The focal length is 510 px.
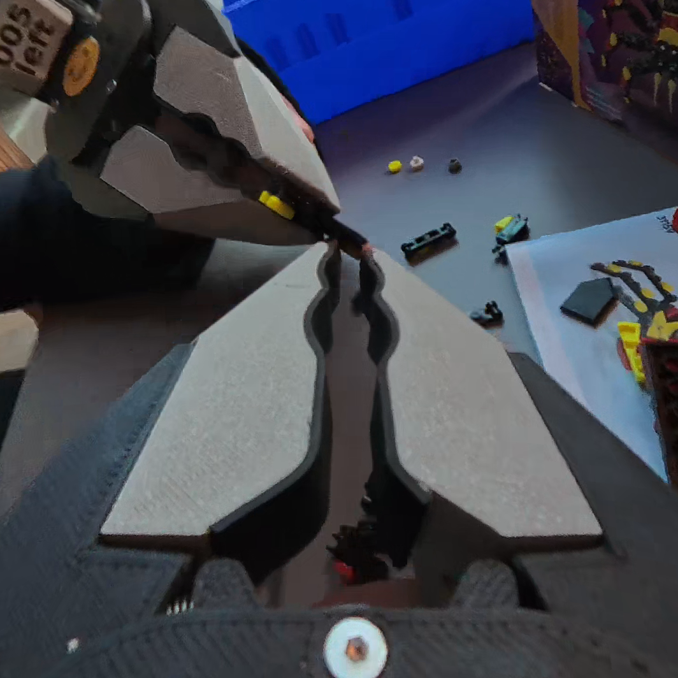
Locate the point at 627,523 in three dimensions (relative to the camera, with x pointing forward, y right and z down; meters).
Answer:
(0.067, 0.037, 0.023)

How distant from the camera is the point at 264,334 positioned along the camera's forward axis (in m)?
0.099

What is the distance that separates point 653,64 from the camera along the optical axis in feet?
0.732

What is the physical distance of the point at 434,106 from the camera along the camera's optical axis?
35.8cm

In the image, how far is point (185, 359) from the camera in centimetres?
9.4

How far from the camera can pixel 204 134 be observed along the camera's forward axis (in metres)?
0.179

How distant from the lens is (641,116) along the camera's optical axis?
0.250 m

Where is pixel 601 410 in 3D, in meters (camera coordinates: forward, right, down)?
(0.182, 0.093, 0.024)

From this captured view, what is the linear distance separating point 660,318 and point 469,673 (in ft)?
0.613

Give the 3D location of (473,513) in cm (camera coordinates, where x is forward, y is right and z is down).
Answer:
(6.8, 1.8, 2.2)

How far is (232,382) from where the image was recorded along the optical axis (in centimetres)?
8.9

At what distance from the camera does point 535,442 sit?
0.255ft

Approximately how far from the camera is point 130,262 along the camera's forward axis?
32.7cm
